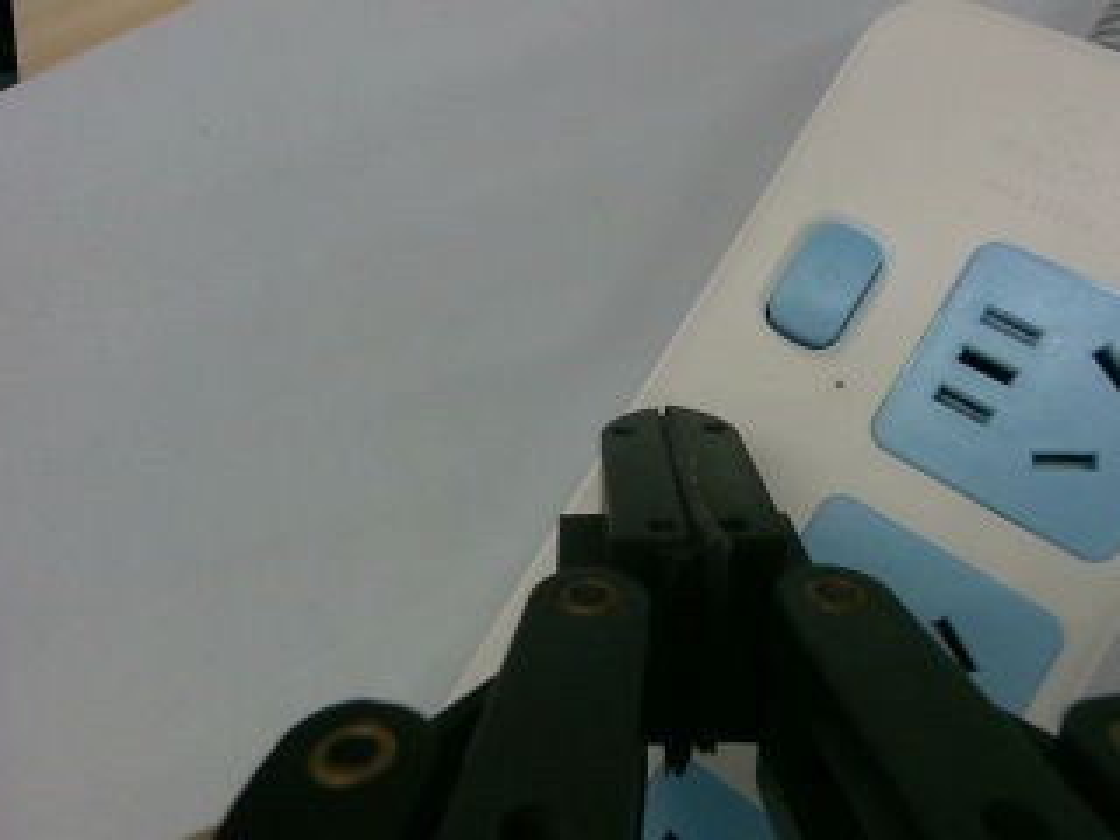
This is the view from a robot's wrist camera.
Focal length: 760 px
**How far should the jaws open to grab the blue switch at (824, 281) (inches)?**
Roughly 0.5 inches

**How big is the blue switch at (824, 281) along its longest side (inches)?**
Roughly 0.7 inches

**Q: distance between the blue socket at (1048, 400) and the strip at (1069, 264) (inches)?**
Roughly 0.8 inches

